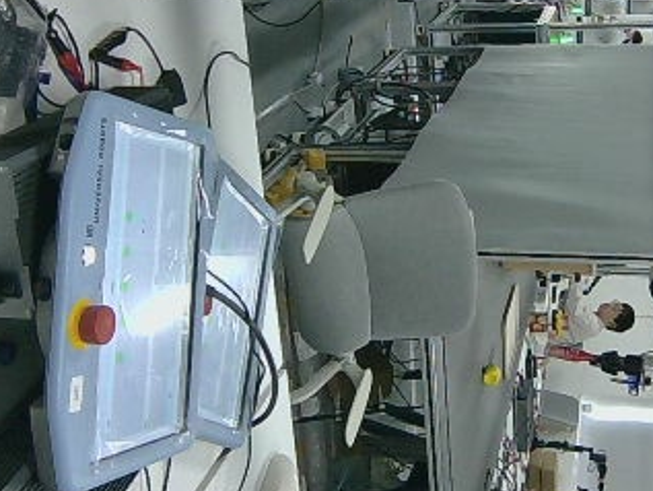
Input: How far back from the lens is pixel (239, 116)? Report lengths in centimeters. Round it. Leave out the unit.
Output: 120
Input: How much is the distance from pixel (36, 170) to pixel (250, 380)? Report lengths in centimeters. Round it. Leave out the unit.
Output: 42
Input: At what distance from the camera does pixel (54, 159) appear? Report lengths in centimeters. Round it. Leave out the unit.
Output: 74
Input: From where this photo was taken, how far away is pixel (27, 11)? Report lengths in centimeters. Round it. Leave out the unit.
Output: 78
